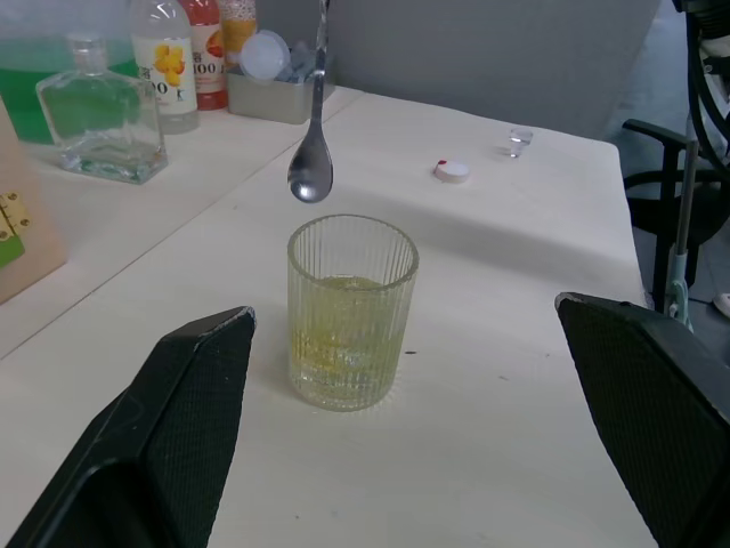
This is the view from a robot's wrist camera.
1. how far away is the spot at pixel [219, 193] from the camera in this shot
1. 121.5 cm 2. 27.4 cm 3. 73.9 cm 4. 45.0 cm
4
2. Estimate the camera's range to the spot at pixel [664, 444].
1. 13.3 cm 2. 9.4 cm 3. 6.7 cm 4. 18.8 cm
3
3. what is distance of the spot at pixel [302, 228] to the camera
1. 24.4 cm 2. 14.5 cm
1
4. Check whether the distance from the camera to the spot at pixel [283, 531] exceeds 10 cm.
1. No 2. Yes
2
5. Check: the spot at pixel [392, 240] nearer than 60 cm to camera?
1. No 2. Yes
2
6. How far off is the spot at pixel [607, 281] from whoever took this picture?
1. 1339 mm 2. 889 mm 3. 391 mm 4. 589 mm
3
